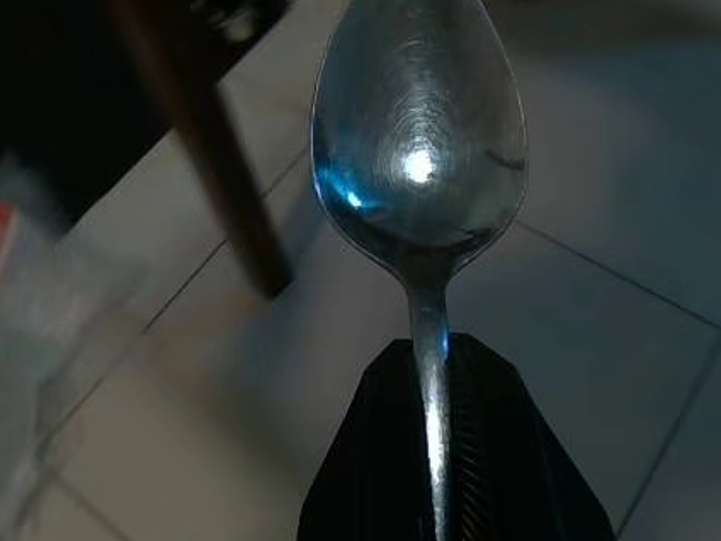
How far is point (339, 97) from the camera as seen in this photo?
0.13 m

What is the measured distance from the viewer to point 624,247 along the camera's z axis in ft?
2.78

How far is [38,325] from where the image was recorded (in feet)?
2.73

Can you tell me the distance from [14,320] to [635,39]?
89.1cm

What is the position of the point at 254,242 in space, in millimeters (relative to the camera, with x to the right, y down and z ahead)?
(-112, -29, 734)

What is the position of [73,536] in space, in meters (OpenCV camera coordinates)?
(-0.310, 0.288, 0.754)

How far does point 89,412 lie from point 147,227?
0.24 metres

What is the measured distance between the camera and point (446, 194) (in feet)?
0.41

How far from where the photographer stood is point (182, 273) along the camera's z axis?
87.4cm

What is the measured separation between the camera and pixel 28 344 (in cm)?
81.7

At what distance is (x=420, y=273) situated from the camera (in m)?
0.12

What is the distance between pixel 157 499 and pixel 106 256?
0.31 m

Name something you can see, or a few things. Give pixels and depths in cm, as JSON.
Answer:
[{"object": "metal spoon", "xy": [420, 128], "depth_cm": 12.4}]

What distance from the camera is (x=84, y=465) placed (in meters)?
0.79

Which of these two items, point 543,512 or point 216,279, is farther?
point 216,279

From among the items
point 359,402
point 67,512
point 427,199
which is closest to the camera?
point 359,402
